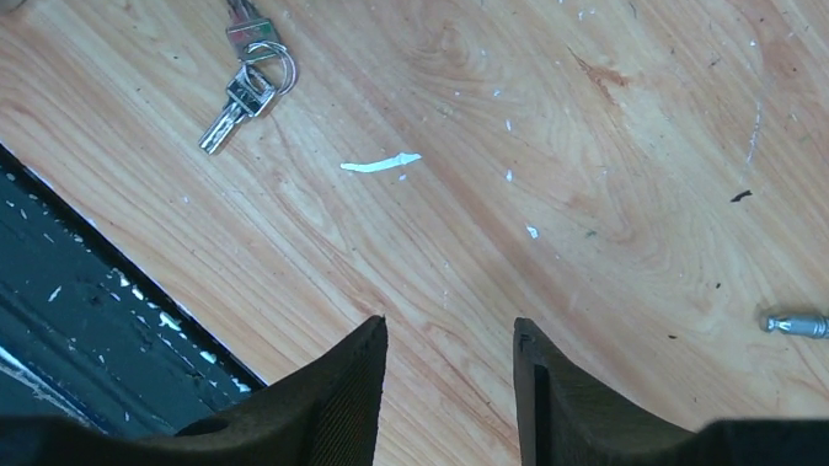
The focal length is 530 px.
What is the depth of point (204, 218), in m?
0.229
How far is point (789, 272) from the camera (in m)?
0.238
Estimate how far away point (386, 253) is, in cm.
23.3
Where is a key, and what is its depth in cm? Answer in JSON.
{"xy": [250, 91], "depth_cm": 21.5}
